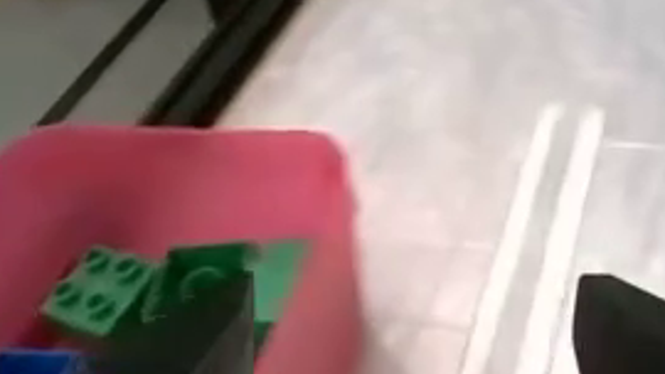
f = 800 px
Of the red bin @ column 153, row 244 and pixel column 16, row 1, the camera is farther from pixel column 16, row 1.
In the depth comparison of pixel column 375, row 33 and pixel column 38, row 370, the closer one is pixel column 38, row 370.
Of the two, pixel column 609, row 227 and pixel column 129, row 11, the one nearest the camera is pixel column 609, row 227.
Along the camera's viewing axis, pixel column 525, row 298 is 0.258 meters out.
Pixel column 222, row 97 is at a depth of 0.376 meters.
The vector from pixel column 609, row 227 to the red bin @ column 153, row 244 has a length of 0.160 meters.
